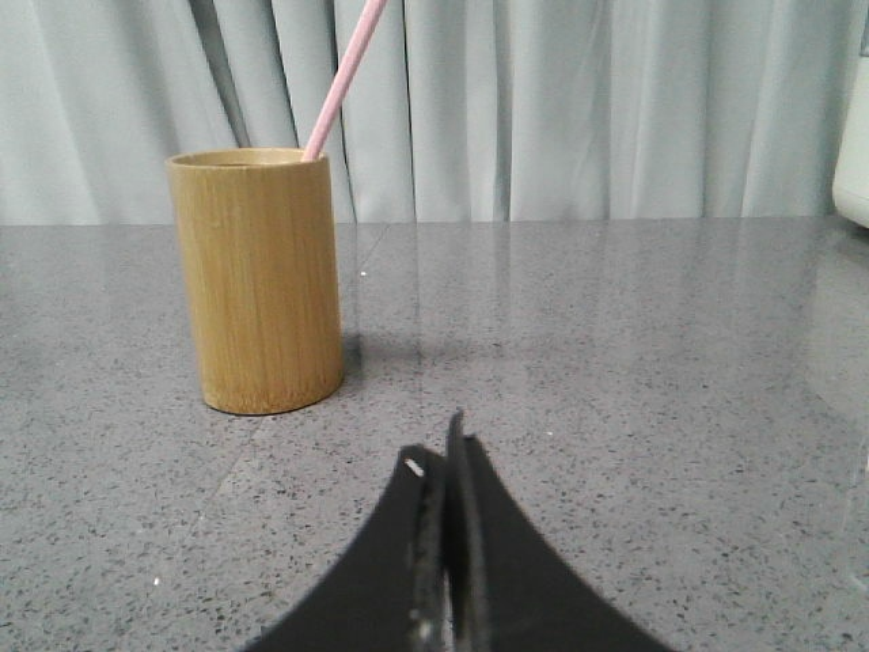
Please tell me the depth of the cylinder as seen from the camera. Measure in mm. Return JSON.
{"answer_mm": 329}
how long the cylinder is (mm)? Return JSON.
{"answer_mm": 151}
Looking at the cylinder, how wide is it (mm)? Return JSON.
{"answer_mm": 76}
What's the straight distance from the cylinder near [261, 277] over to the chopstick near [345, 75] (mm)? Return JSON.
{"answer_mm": 106}
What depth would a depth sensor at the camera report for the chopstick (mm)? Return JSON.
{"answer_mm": 322}
